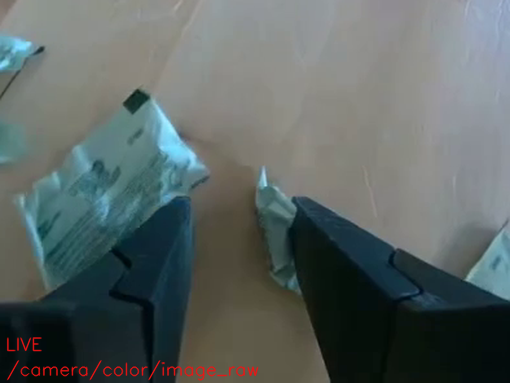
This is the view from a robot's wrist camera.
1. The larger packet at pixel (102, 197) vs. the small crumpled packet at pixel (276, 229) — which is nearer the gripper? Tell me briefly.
the small crumpled packet
